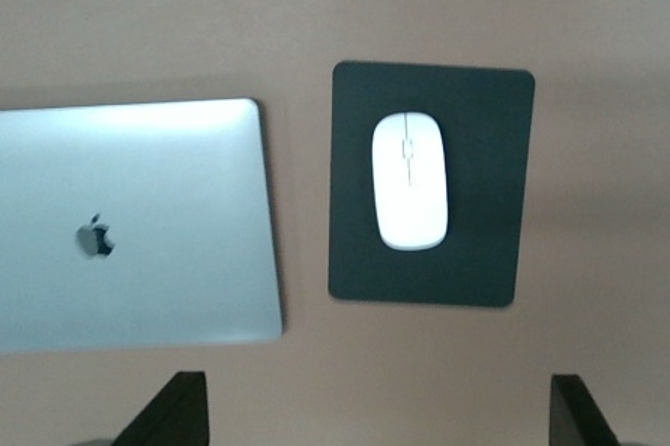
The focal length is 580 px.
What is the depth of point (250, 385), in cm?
53.5
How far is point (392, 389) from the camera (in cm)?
53.8
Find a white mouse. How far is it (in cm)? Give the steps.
Pixel: (407, 143)
Endpoints: (405, 112), (413, 249)
Size in the image = sqrt((413 - 405)^2 + (249 - 112)^2) = 137 px
Real size: about 11.0 cm
Depth = focal length * real size / size in the image = 580 * 11.0 / 137 = 46.6 cm
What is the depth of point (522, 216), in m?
0.503
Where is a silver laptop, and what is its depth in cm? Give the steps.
Pixel: (90, 229)
Endpoints: (95, 107), (107, 347)
Size in the image = sqrt((107 - 95)^2 + (347 - 107)^2) = 240 px
Real size: about 21.4 cm
Depth = focal length * real size / size in the image = 580 * 21.4 / 240 = 51.7 cm
